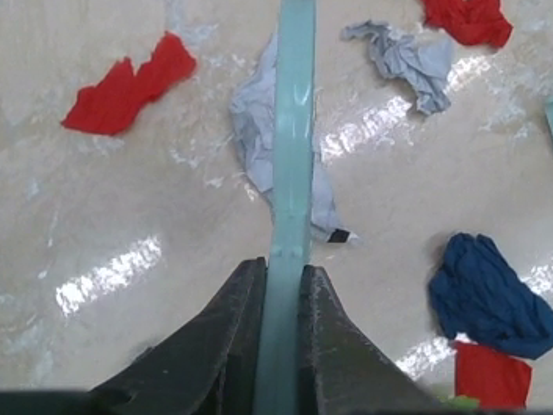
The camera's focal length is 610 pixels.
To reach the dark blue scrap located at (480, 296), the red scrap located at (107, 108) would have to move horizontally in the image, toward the right.
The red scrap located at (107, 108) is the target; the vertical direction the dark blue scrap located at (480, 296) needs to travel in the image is up.
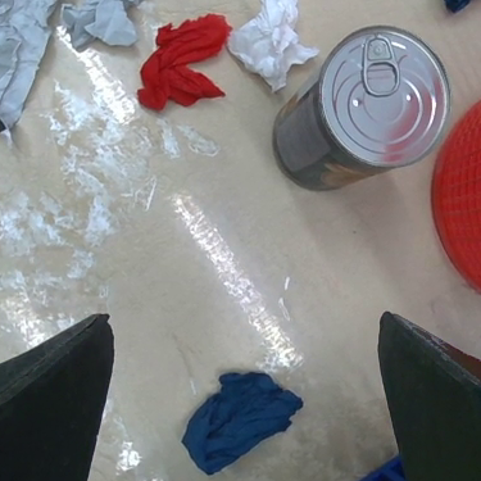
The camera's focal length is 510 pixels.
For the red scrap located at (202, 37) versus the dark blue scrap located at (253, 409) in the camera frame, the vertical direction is up.
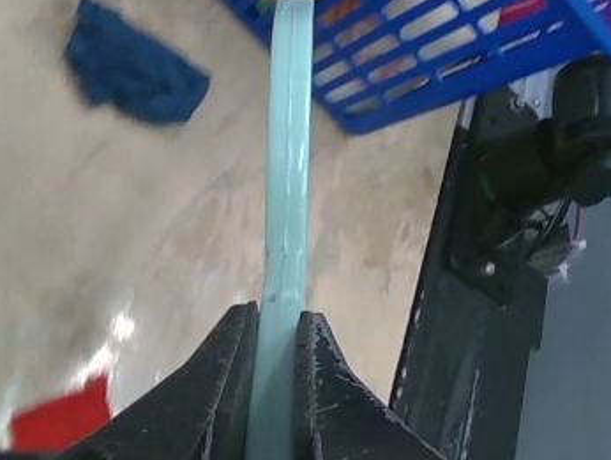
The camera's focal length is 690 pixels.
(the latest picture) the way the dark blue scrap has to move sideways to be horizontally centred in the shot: right.
